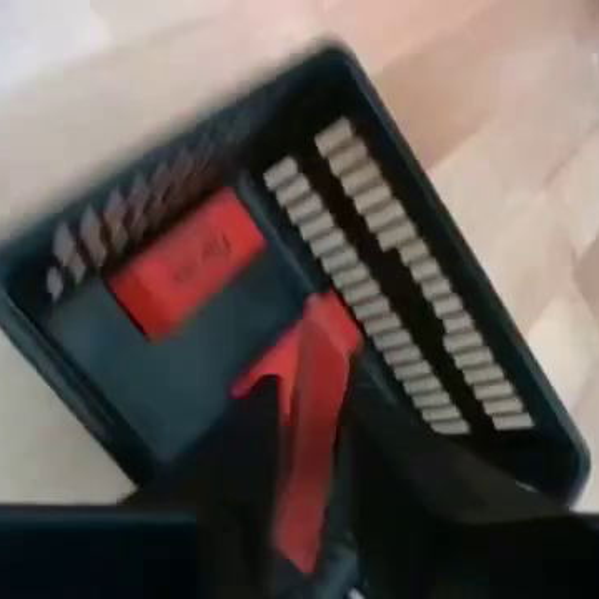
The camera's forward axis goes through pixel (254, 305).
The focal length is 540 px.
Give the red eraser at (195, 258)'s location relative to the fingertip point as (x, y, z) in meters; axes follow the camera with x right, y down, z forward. (-0.028, -0.033, 0.052)
